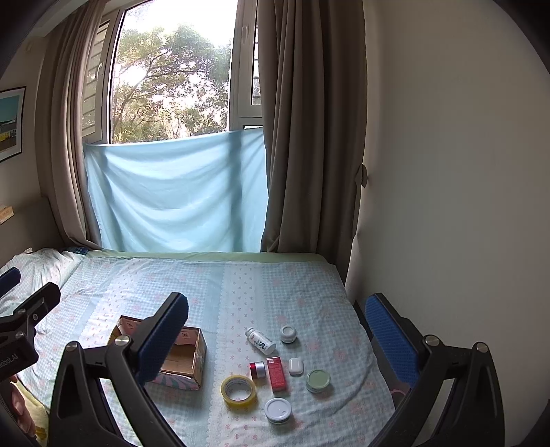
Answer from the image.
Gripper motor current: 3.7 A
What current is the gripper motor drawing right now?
The gripper motor is drawing 3.7 A.
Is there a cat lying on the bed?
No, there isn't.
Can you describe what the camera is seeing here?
This is a bedroom with a tall window, long grey-brown curtains and a light blue cloth covering the lower part of the window. An open cardboard box, a white bottle, a red box, a roll of yellowish tape and several small round containers are spread out on the bed. Black and blue gripper fingers reach in from the lower edges of the view.
How far from the camera would you say the bed at (213, 285) is?
873mm.
Find the depth of point (309, 280).
920mm.
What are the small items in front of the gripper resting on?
A bed with a light patterned cover.
